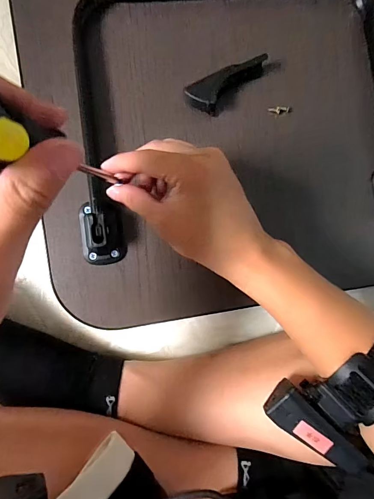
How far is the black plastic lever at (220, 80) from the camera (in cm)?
33.4
